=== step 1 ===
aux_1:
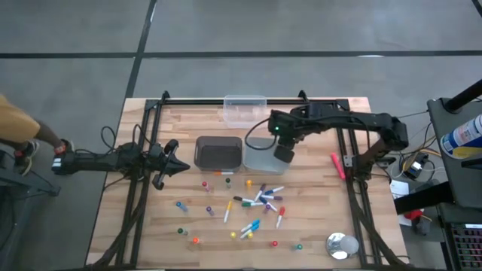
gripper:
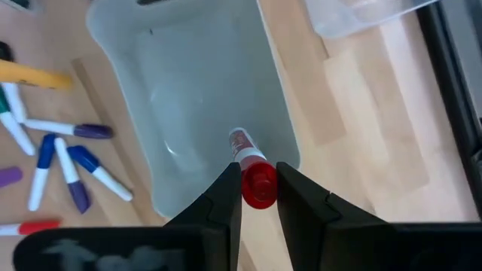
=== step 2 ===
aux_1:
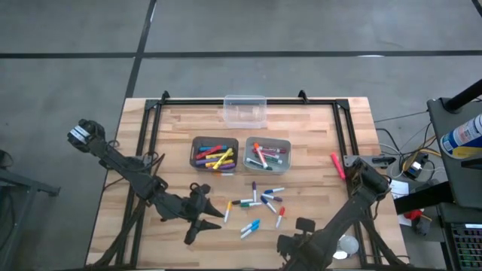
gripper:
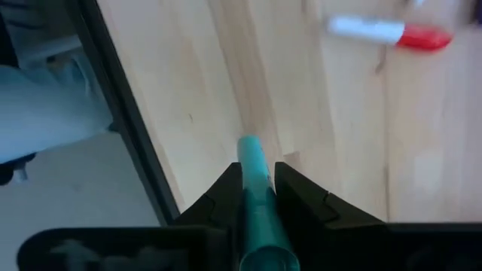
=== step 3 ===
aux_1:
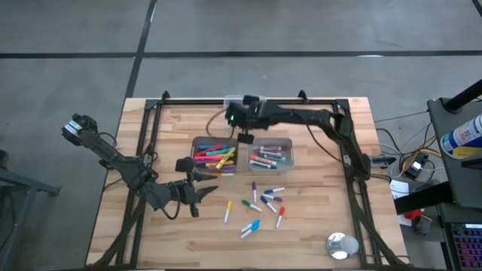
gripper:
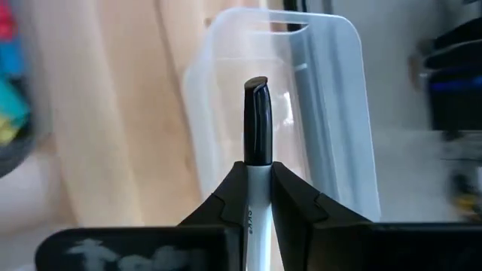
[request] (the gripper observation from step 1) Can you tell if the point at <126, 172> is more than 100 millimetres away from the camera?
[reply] yep
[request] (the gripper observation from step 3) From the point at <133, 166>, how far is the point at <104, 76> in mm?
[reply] 74
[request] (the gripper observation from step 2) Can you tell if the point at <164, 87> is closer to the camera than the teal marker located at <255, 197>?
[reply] nope
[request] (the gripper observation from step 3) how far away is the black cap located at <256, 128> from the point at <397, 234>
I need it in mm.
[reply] 67
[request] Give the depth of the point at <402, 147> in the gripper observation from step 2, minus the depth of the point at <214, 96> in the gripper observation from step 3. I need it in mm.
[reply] -38
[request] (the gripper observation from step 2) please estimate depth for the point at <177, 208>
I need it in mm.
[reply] 200
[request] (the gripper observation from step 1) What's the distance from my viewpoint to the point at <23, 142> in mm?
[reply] 258
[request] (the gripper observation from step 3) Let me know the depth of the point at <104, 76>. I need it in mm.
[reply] 191
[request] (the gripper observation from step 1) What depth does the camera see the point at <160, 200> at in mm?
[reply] 219
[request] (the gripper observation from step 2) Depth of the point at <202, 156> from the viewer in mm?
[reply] 189
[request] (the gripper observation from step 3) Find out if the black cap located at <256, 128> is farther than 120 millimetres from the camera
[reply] nope
